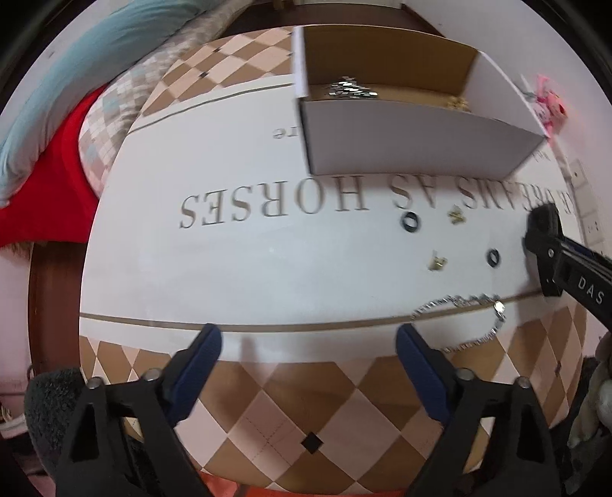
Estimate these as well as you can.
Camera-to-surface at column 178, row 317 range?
About 150 mm.
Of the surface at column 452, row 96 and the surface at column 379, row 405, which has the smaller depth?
The surface at column 379, row 405.
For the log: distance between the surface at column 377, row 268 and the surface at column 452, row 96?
About 219 mm.
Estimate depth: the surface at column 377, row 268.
About 145 mm.
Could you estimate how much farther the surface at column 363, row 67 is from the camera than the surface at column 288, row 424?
About 35 mm.
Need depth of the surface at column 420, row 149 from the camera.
About 129 mm.
